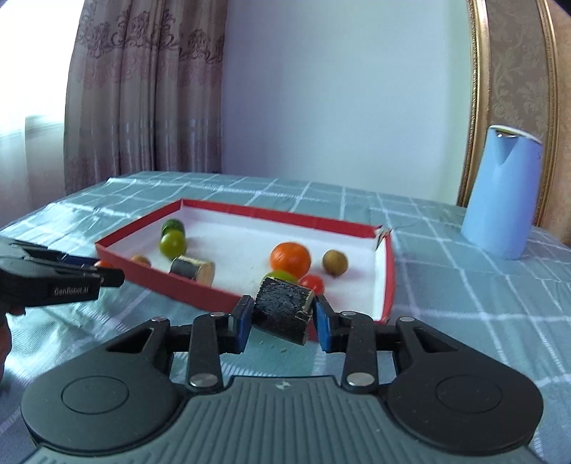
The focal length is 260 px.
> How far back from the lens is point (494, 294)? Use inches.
10.4 in.
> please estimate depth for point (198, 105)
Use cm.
122.9 cm.
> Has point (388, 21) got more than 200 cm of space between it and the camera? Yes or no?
No.
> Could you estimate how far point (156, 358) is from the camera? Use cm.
6.4 cm.
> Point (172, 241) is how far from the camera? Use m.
0.294 m.
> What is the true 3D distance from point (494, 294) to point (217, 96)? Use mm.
1488 mm.
